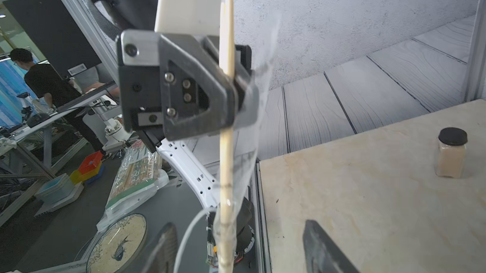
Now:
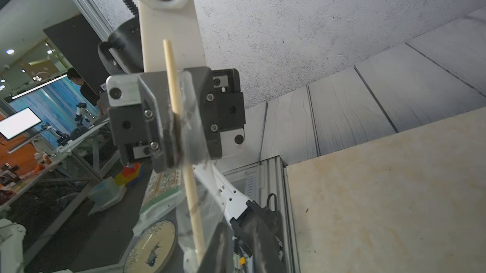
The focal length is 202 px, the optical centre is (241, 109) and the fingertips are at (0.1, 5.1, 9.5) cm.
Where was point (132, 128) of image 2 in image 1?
[142, 91]
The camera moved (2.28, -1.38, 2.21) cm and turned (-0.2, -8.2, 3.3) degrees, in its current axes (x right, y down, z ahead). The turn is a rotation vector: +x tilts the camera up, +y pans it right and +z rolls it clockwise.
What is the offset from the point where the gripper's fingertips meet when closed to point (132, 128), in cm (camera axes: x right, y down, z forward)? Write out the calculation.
Match in image 1: (142, 91)
Lens distortion: small
Without the rotation = (142, 91) rotated by (0.2, 8.2, -3.3) degrees = (175, 96)
Disparity in x = 175 − 132 = 43 px
Pixels from centre = 175 − 241 = -66 px
Depth = (focal length × move right − pixels from centre × move ahead) ÷ disparity = (202 × 2.28 − (-66) × 2.21) ÷ 43 = (460.56 − (-145.86)) ÷ 43 = 606.42 ÷ 43 = 14.1 cm
Right of the camera = (x − centre x) × depth ÷ focal length = (132 − 241) × 14.1 ÷ 202 = -7.6 cm
Down from the camera = (y − centre y) × depth ÷ focal length = (128 − 109) × 14.1 ÷ 202 = 1.3 cm
Offset = (right, down, depth) − fingertips = (-7.6, 1.3, 14.1) − (0.1, 5.1, 9.5) = (-7.7, -3.8, 4.6) cm
Is that point where the fingertips would close? no
